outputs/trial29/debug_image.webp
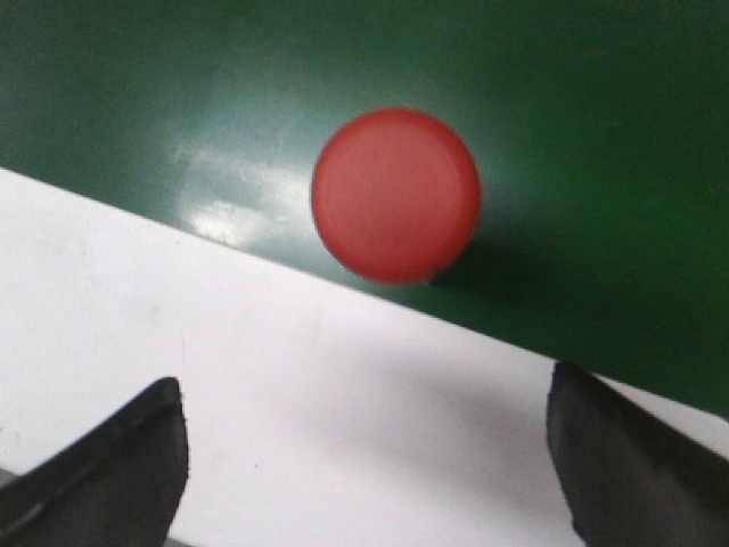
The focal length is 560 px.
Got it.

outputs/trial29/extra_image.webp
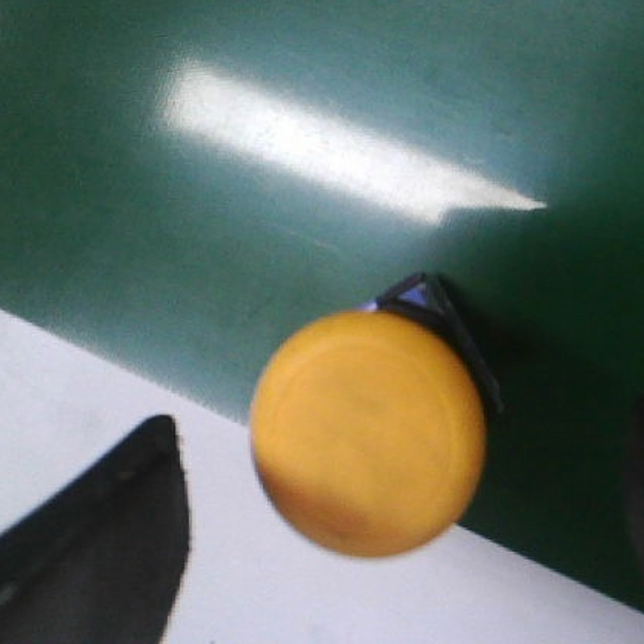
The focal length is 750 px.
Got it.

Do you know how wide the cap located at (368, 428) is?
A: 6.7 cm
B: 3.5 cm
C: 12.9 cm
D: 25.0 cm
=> B
